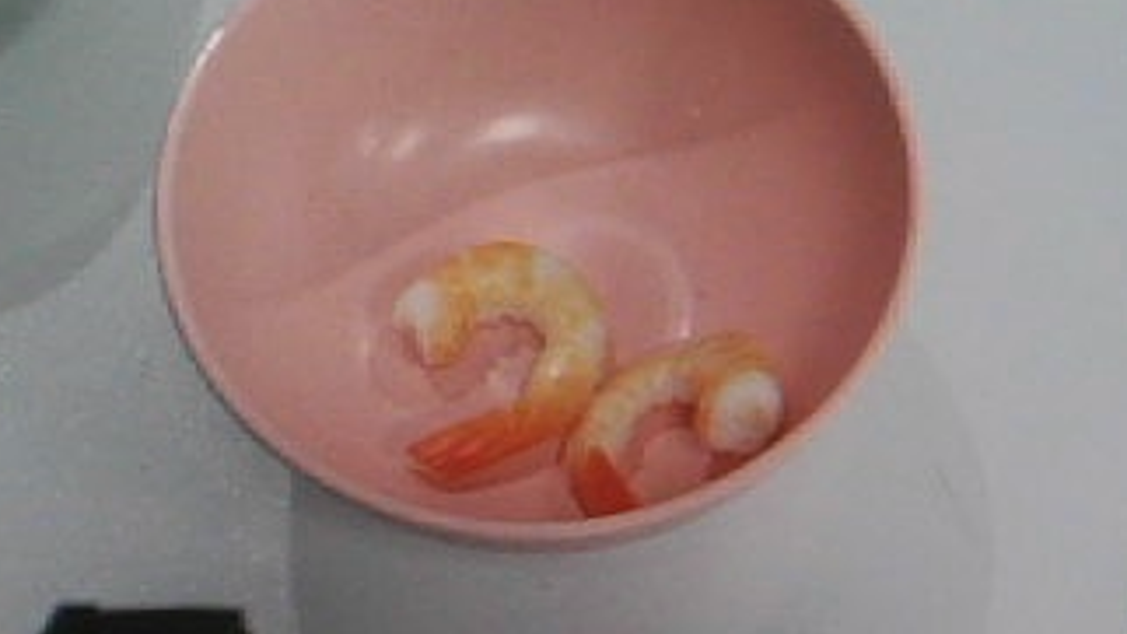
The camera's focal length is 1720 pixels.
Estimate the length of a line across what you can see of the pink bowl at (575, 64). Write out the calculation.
Real span ≈ 13.2 cm
Edge pixels: (159, 210), (915, 210)
Apparent span = 915 - 159 = 756 px
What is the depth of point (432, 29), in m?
0.344
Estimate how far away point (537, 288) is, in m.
0.344
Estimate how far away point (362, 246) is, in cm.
34.6
